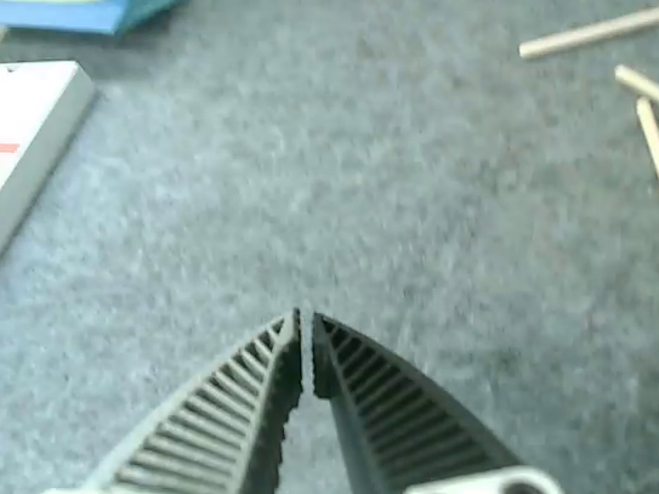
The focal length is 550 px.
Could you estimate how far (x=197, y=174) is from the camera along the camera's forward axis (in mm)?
290

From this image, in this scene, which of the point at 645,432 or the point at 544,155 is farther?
the point at 544,155

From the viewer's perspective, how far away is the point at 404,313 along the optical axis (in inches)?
8.60

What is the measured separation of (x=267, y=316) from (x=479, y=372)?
90mm

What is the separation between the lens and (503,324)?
20.6 cm

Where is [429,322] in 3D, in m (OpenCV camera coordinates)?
(0.039, 0.029, 0.214)

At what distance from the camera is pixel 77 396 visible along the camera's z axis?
0.791ft

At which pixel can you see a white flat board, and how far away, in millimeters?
(7, 151), 314 millimeters

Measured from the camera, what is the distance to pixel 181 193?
0.286 meters

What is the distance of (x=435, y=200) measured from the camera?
9.49 inches

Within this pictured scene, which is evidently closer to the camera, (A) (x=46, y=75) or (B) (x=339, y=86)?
(B) (x=339, y=86)

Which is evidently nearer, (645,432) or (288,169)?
(645,432)

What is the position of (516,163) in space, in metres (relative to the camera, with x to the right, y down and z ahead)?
(0.083, -0.037, 0.240)

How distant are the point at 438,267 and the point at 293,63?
6.32 inches

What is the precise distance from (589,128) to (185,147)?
20.4 cm

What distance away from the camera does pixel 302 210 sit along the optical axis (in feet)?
0.849

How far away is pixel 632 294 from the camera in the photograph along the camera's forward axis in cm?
19.9

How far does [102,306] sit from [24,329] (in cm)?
4.1
